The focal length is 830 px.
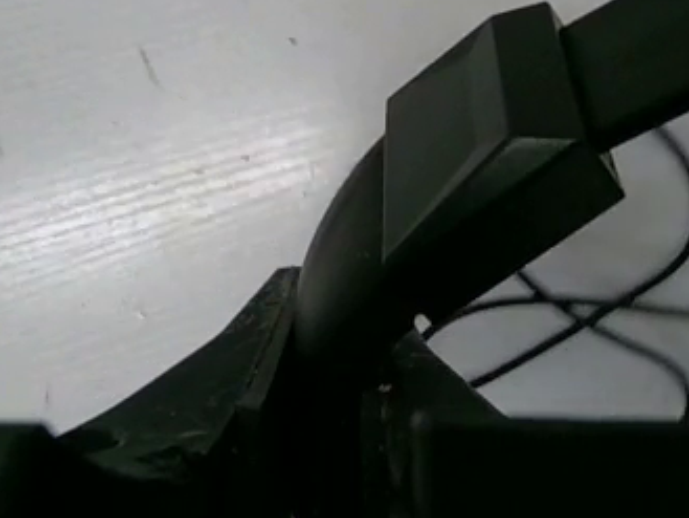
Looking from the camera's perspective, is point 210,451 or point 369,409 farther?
point 369,409

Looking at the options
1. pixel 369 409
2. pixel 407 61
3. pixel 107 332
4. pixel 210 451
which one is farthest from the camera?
pixel 107 332

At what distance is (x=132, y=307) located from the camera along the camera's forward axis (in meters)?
0.318

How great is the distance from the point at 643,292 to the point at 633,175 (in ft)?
0.146

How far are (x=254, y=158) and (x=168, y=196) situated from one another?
36 millimetres

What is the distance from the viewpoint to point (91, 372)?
322 millimetres

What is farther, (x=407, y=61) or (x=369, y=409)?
(x=407, y=61)

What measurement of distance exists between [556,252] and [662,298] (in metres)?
0.044

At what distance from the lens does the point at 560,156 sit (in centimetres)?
7.6

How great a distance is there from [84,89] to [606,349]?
21.9cm

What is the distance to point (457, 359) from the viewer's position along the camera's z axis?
1.034 ft

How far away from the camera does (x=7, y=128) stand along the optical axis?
310 mm

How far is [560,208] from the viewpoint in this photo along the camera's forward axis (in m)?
0.080

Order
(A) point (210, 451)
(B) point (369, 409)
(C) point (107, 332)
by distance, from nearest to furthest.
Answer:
(A) point (210, 451) < (B) point (369, 409) < (C) point (107, 332)

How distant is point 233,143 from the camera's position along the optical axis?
1.007 feet

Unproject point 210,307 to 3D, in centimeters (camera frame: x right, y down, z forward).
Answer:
(-5.1, 1.8, 31.6)

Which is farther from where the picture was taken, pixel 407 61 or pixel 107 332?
pixel 107 332

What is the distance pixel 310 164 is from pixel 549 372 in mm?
120

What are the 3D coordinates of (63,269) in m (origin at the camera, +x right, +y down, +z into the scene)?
(-0.107, 0.004, 0.317)

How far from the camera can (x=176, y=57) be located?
0.303m

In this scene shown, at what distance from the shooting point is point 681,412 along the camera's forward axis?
0.314 meters

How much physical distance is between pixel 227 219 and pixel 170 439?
0.771ft

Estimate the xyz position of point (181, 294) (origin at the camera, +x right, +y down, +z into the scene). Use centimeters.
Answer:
(-6.2, 1.3, 31.6)
